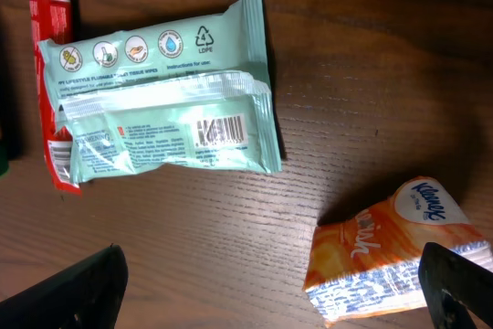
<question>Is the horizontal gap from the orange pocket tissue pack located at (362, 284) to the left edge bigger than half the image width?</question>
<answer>yes</answer>
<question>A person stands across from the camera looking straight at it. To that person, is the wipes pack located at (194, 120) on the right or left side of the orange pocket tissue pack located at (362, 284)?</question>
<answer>right</answer>
